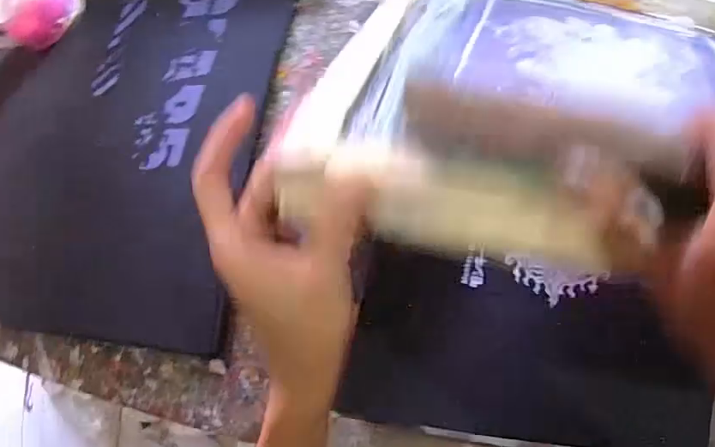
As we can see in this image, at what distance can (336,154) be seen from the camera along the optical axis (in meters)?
0.249

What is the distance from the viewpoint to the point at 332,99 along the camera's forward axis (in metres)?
0.284

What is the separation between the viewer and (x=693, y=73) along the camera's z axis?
1.306 ft

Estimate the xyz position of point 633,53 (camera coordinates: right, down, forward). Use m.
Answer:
(0.239, -0.166, 0.418)

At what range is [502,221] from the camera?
0.234 m

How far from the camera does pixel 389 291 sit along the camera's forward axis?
500mm

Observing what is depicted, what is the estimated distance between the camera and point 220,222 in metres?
0.274

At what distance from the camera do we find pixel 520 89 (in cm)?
37.1

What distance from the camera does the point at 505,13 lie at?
1.560 ft

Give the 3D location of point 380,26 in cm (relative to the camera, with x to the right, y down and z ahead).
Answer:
(1.1, -14.0, 35.7)

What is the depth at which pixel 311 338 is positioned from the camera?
26.8cm
